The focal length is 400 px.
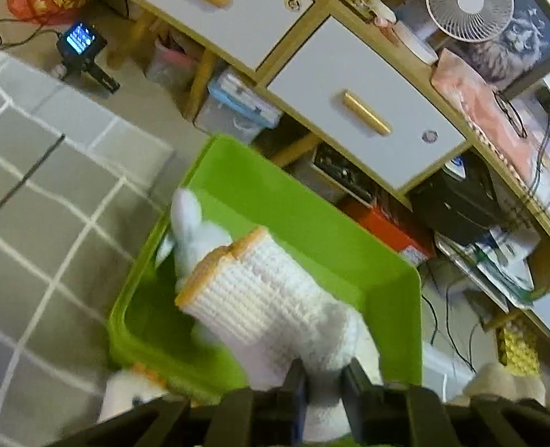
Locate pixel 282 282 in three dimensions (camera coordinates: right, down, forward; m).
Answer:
(0.002, 0.021, 0.146)

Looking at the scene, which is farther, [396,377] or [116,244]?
[396,377]

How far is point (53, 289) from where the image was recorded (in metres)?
0.25

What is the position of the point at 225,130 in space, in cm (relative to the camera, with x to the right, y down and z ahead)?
(-11.6, -21.5, 91.4)

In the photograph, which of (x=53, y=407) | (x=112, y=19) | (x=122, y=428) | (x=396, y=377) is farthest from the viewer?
(x=112, y=19)

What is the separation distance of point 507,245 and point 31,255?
1051 millimetres

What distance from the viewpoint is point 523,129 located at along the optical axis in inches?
32.29

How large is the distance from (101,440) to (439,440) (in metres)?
0.07

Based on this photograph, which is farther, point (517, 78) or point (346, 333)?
point (517, 78)

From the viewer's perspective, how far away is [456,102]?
71.7cm

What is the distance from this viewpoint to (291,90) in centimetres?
77.5

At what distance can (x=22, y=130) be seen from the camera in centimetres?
29.5

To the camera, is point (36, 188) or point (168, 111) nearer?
point (36, 188)

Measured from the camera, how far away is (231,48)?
0.74 m

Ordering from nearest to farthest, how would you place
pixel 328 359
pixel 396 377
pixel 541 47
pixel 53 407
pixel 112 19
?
pixel 328 359 → pixel 53 407 → pixel 396 377 → pixel 541 47 → pixel 112 19

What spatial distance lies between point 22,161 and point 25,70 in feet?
0.40

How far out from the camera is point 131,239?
0.31 metres

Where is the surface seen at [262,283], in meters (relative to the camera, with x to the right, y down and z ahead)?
(-0.005, 0.022, 0.145)

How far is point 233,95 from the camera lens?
825 mm

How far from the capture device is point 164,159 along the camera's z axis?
0.38 meters

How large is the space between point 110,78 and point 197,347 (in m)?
0.69

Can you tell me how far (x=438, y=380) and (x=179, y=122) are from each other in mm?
754

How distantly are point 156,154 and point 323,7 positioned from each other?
18.05 inches
